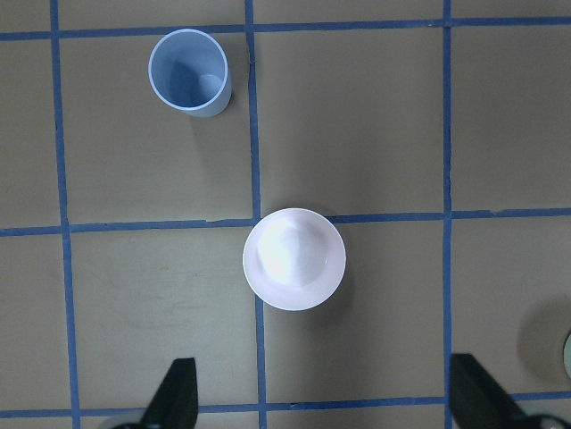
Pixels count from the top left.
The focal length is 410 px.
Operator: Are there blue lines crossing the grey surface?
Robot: Yes, blue lines form a grid across the surface.
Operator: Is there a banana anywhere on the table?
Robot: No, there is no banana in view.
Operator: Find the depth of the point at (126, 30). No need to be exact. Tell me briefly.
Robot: It's 20 inches away.
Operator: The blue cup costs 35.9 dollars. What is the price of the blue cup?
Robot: The blue cup costs 35.9 dollars.
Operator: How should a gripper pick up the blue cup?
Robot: Grip it gently around its sides or by one wall at the rim, without squeezing too hard.
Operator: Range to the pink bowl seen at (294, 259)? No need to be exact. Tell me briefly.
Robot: That's 20 inches.
